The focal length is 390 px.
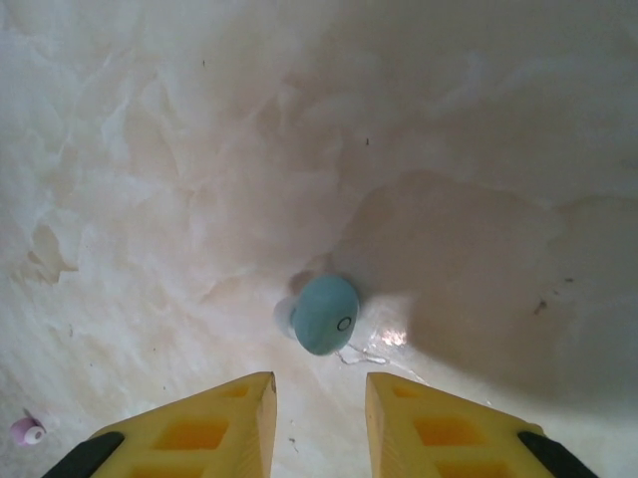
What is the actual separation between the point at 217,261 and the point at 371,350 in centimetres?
5.5

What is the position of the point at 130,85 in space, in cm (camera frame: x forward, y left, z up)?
(11.7, 5.7, 4.8)

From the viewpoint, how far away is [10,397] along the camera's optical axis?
0.316 metres

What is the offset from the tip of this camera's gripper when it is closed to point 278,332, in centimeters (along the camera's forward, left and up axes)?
(3.0, 1.3, 0.7)

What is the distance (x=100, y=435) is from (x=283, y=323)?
0.063 meters

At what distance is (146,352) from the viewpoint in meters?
0.172

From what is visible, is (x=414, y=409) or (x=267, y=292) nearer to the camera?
(x=414, y=409)

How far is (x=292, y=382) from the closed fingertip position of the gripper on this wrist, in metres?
0.038

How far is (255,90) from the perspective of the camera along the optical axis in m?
0.096

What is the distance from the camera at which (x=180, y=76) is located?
0.106 metres

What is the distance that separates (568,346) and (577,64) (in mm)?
54

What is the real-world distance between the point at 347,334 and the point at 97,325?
0.145m

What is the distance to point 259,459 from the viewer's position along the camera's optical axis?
0.072m

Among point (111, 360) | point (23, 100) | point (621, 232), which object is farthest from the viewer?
point (111, 360)

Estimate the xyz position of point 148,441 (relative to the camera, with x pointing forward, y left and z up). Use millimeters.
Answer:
(62, 27, -31)

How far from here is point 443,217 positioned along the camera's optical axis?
3.30 inches

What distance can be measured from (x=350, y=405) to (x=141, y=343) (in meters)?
0.102

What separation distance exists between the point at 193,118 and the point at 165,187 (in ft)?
0.091

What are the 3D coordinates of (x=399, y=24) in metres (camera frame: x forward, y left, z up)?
(0.074, -0.015, 0.042)

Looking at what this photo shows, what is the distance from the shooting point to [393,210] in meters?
0.089

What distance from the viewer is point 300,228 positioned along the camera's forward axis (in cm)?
10.4

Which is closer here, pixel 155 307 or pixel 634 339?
pixel 634 339

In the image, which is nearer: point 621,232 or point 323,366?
point 621,232

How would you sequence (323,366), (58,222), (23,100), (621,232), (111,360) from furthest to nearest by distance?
(111,360) > (58,222) > (23,100) > (323,366) > (621,232)

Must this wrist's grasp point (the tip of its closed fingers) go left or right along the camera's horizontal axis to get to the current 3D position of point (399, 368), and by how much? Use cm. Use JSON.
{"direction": "right", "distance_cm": 2.1}

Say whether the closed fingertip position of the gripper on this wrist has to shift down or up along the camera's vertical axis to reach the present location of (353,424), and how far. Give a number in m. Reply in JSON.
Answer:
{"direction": "down", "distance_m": 0.021}

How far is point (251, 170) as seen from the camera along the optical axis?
105 millimetres
